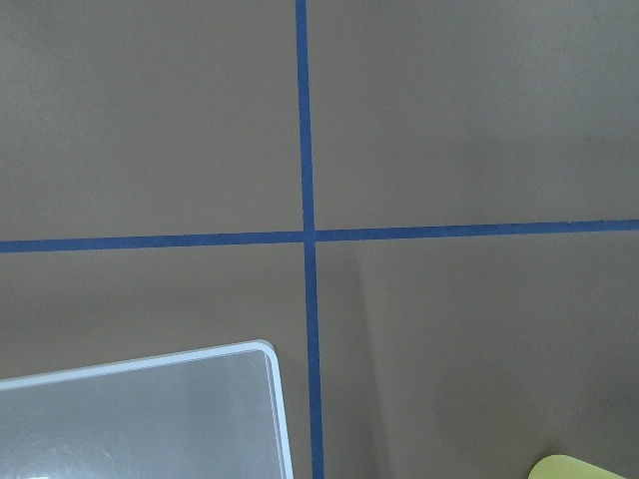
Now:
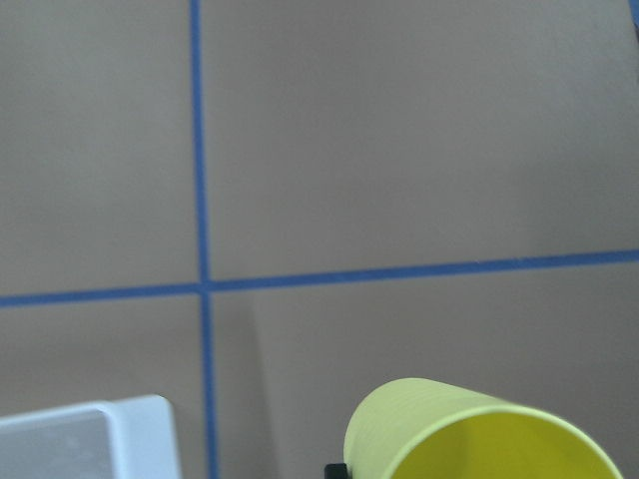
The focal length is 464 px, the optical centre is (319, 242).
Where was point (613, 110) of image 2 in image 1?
out of view
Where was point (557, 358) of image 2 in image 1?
out of view
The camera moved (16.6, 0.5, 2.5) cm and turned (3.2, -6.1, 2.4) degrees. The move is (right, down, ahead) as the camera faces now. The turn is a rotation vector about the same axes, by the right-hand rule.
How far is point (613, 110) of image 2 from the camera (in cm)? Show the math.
In image 1: out of view, so can't triangulate
Depth by eye ≈ 38.3 cm
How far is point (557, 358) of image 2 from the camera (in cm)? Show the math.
In image 1: out of view, so can't triangulate
Depth by eye ≈ 35.5 cm
